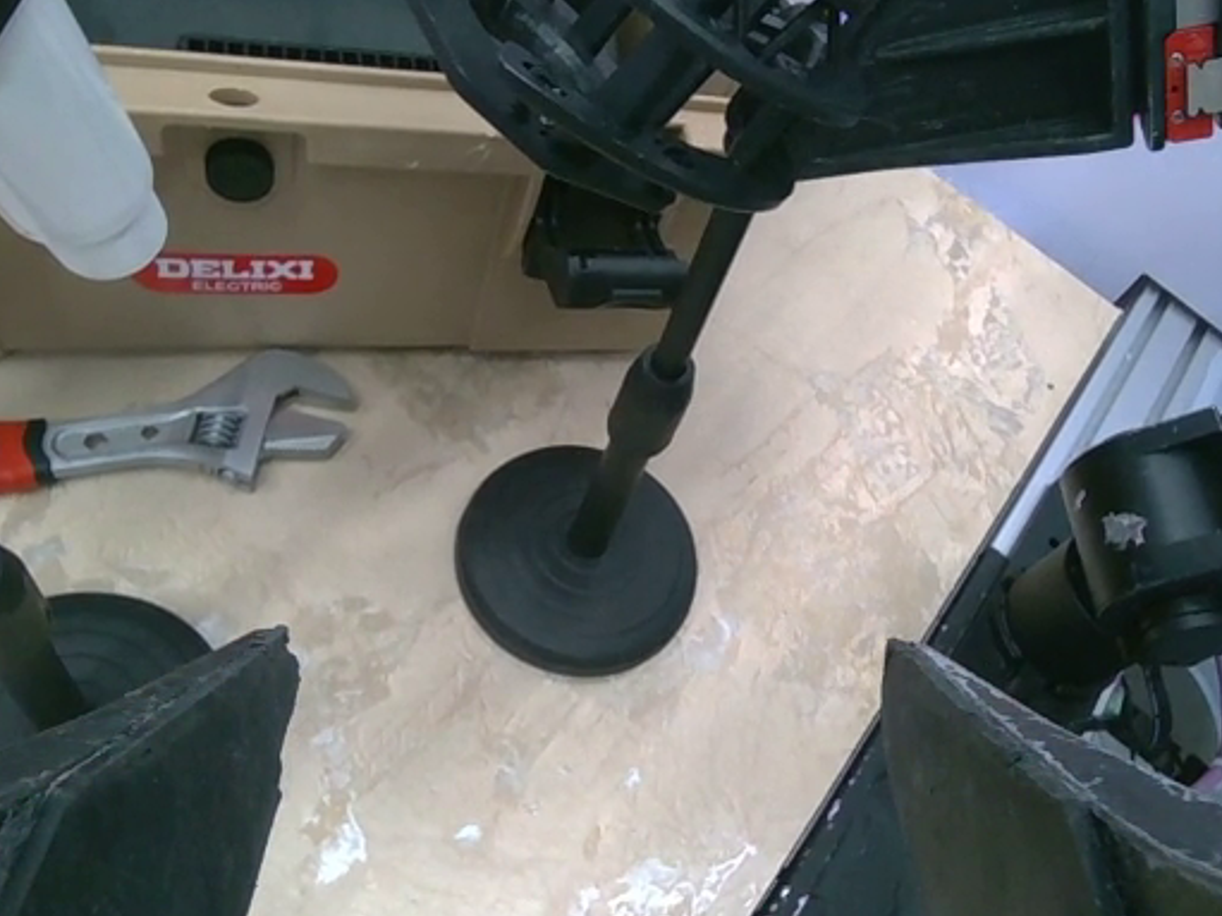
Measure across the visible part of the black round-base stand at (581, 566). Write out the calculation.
Real size: about 10.8 cm
Opposite edges: (467, 509), (685, 618)
Size in pixels = sqrt((685 - 467)^2 + (618 - 509)^2) = 244 px
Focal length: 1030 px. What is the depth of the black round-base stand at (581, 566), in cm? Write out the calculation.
Distance = focal length * real size / size in pixels = 1030 * 10.8 / 244 = 45.6 cm
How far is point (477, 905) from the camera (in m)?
0.386
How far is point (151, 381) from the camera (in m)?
0.451
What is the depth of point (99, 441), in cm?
42.7
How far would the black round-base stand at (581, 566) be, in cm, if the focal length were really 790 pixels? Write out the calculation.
Distance = focal length * real size / size in pixels = 790 * 10.8 / 244 = 35.0 cm
